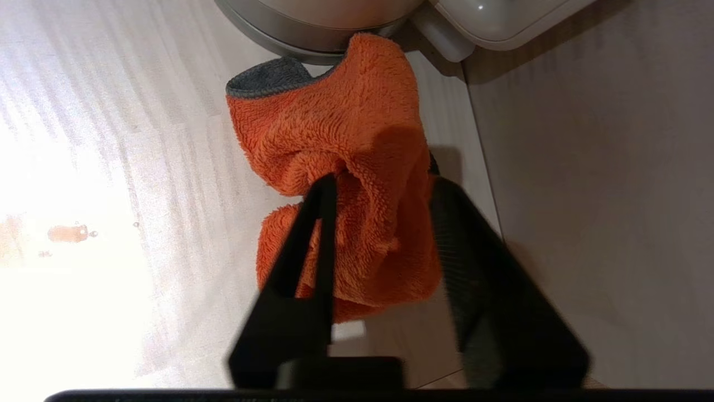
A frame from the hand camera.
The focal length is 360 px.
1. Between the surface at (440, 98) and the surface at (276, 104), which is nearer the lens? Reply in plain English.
The surface at (276, 104) is in front.
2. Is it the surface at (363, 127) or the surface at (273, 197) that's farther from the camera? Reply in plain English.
My answer is the surface at (273, 197).
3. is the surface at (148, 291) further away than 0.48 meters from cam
No
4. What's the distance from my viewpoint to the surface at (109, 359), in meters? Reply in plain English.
It's about 0.195 meters away.
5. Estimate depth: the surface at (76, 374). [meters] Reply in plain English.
0.192 meters or so.
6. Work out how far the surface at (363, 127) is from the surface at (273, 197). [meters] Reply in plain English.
They're about 0.096 meters apart.
